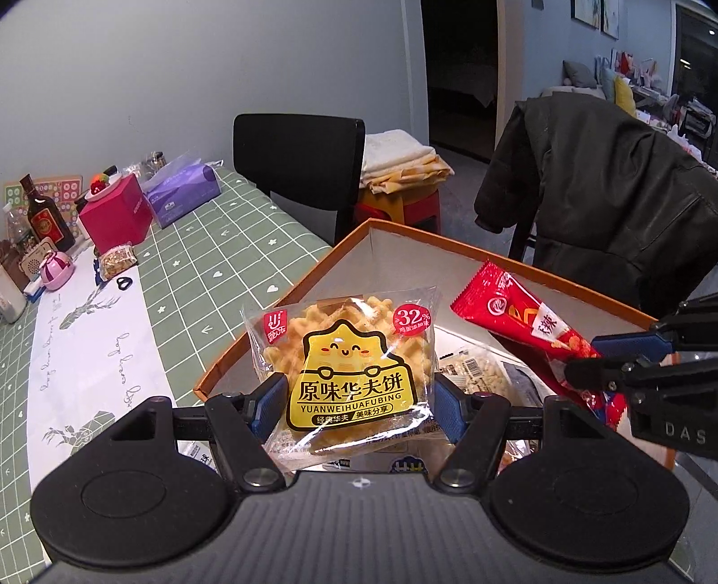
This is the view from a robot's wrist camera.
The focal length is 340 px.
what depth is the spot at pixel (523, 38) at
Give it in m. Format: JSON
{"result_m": 1.380}
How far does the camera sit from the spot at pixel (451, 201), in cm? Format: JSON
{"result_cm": 188.4}
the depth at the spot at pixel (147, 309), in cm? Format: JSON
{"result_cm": 42.8}
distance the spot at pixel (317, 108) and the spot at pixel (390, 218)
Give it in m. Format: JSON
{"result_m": 0.453}
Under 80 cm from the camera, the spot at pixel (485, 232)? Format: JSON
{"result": false}
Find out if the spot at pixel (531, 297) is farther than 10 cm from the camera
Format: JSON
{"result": true}
